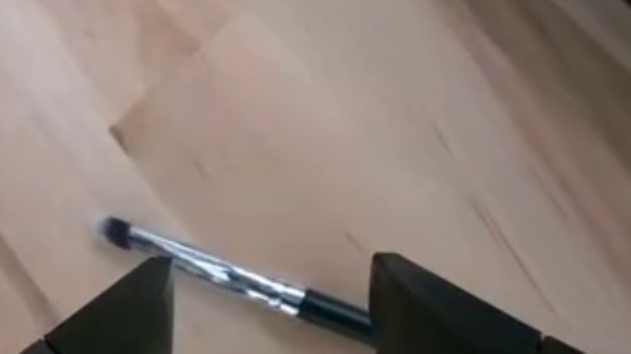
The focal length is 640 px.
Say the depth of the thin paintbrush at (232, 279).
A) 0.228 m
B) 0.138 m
B
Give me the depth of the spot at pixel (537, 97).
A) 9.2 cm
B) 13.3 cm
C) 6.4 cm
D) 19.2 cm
B
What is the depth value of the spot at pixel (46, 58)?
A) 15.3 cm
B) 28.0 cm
A
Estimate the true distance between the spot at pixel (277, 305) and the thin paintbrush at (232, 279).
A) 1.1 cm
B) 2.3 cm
A
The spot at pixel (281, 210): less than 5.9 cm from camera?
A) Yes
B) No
B
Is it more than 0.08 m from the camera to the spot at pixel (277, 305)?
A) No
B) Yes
B
